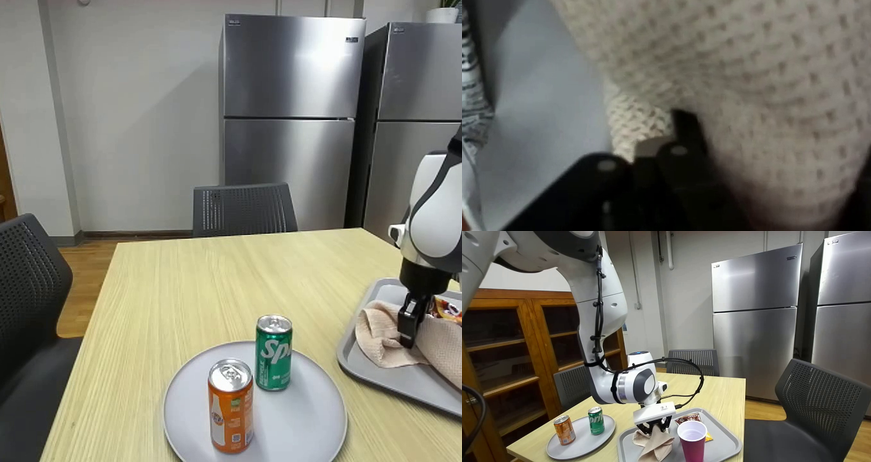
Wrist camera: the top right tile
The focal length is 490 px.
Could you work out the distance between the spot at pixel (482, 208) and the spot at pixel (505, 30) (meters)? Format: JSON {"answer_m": 0.078}
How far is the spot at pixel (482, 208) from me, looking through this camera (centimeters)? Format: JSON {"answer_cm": 20.2}
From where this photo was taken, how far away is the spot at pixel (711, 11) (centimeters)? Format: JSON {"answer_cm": 11.1}
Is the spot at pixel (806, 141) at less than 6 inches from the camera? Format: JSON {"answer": true}
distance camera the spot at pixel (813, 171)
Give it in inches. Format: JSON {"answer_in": 4.5}
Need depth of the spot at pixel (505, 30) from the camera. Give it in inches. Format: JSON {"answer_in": 6.6}
